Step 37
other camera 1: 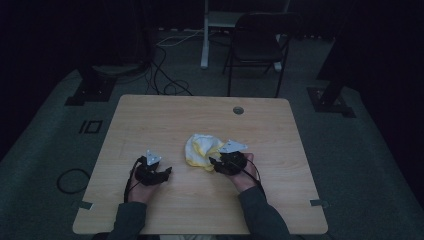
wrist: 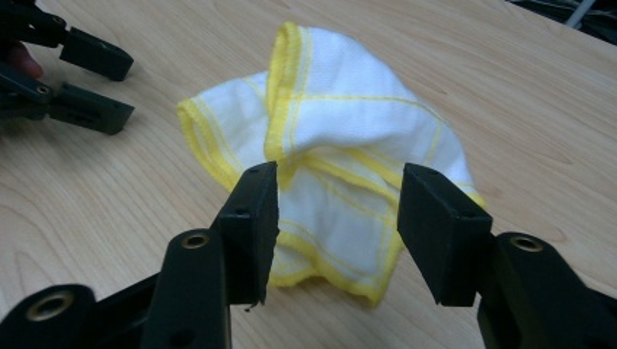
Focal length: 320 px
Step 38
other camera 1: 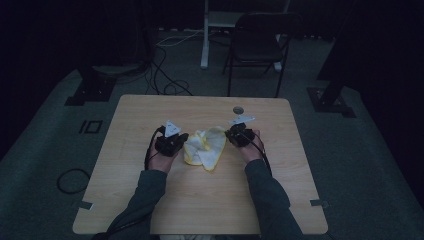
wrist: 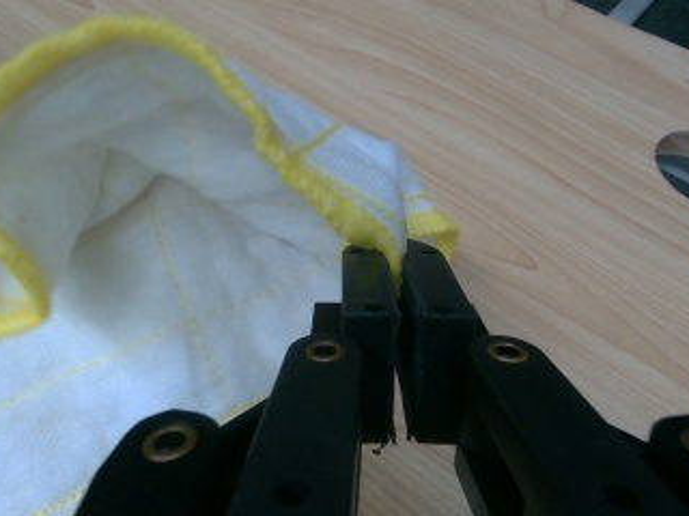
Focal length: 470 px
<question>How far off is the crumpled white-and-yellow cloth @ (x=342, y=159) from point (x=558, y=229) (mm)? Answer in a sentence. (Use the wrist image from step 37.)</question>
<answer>I get 144 mm.</answer>
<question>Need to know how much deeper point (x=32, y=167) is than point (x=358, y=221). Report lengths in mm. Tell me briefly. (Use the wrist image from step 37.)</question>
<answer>27 mm.</answer>
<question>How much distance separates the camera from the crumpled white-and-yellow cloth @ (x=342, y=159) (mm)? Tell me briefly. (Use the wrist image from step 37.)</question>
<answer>Somewhere near 156 mm.</answer>
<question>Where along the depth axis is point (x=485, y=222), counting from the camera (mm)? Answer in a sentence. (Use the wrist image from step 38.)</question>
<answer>The camera is 202 mm from point (x=485, y=222).</answer>
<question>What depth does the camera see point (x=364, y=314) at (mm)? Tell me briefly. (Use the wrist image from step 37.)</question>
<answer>Depth: 157 mm.</answer>
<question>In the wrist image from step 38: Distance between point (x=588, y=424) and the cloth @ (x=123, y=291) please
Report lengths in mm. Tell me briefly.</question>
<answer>159 mm or so.</answer>
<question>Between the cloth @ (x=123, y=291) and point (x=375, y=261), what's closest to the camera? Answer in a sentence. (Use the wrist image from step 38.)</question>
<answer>Point (x=375, y=261) is closer.</answer>
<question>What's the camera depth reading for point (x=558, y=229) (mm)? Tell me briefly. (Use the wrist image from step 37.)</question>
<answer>Around 190 mm.</answer>
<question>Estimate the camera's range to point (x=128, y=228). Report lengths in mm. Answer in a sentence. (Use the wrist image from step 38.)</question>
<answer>I'd estimate 180 mm.</answer>
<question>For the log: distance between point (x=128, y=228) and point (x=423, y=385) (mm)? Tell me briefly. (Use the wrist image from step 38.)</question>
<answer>Looks like 145 mm.</answer>
